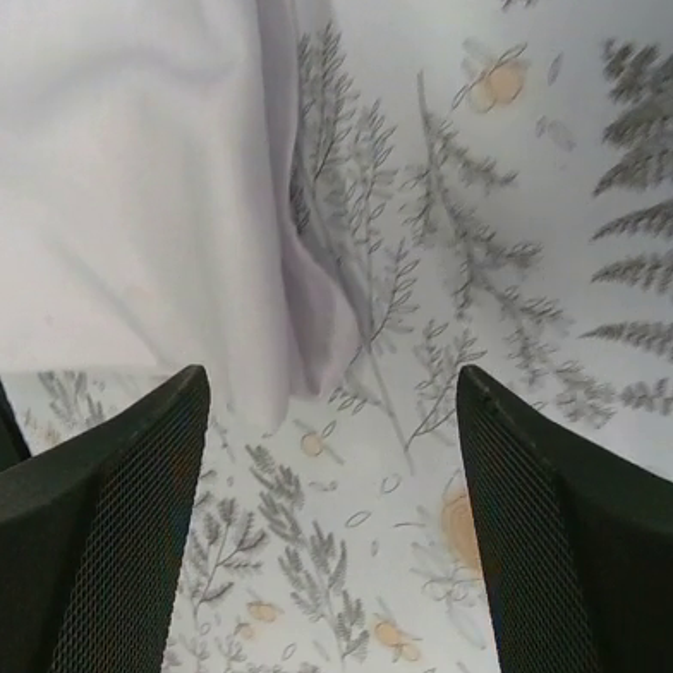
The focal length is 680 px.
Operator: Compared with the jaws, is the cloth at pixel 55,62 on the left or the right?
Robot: The cloth at pixel 55,62? left.
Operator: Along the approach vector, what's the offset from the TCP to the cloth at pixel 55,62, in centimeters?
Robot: 11 cm along the approach axis.
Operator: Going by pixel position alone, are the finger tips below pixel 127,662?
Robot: No.
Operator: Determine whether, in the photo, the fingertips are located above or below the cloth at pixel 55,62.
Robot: The fingertips appear below the cloth at pixel 55,62 in the photo.
